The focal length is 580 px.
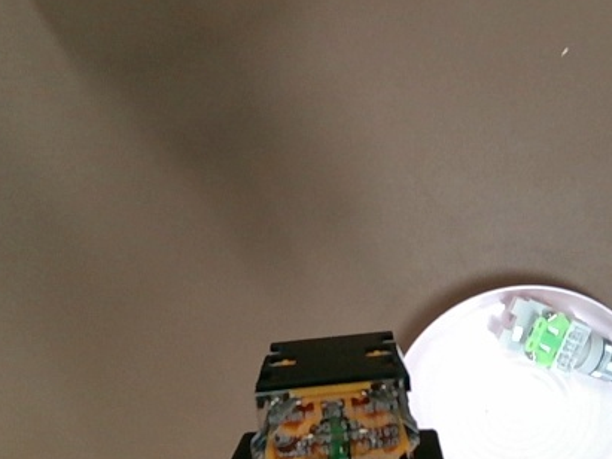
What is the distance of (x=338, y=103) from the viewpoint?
374 mm

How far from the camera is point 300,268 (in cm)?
38.9

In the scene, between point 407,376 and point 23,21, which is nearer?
point 407,376

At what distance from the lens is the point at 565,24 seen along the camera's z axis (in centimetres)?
34.9

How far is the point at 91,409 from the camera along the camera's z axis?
16.51 inches

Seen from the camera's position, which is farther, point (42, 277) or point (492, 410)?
point (42, 277)

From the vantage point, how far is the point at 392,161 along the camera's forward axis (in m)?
0.37

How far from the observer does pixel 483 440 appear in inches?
15.08

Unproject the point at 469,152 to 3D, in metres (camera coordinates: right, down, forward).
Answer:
(0.106, -0.050, 0.366)

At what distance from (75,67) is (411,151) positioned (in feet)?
0.73

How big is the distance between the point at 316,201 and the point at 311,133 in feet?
0.14

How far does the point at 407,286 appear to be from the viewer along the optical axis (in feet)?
1.25

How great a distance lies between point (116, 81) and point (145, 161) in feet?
0.18

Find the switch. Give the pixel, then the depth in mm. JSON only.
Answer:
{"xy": [338, 431], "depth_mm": 125}

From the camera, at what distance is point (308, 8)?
1.213 ft

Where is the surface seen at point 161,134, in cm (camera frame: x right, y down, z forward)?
(-9.2, -6.1, 39.1)

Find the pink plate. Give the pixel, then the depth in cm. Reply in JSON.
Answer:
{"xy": [551, 450], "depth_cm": 37.7}

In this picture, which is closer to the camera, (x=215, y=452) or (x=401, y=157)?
(x=401, y=157)

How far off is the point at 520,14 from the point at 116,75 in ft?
0.85
